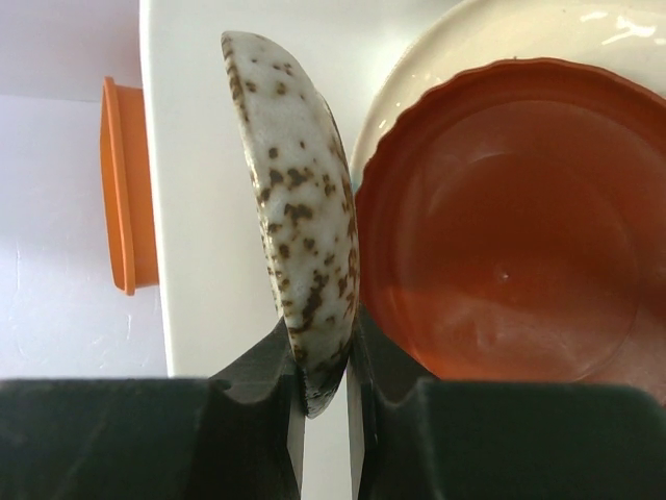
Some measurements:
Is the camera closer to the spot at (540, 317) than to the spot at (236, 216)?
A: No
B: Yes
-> B: Yes
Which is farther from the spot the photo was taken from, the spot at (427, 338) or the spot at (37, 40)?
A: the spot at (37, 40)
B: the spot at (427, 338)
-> A: the spot at (37, 40)
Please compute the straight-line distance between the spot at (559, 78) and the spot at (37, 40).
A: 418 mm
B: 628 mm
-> B: 628 mm
